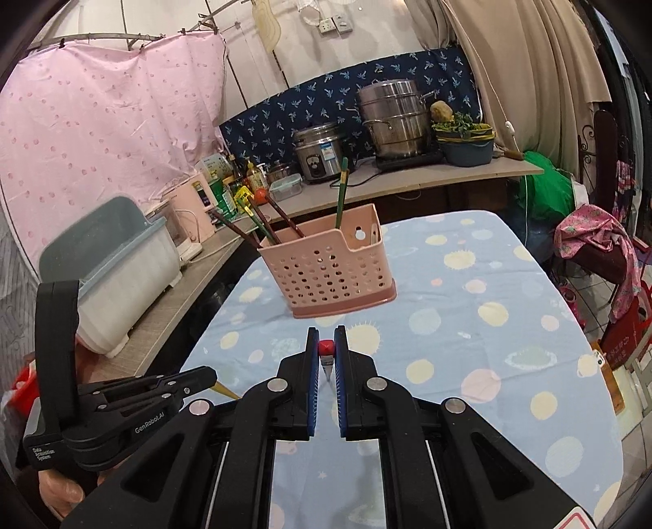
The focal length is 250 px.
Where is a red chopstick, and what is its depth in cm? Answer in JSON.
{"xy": [326, 348], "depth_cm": 11.5}
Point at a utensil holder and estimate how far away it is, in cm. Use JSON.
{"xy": [330, 267], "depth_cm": 37.1}
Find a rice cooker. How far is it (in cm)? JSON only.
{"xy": [320, 153], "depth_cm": 100.0}
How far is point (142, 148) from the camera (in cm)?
72.4
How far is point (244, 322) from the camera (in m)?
0.48
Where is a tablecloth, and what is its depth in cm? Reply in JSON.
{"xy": [489, 326], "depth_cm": 28.3}
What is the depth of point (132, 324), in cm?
46.7
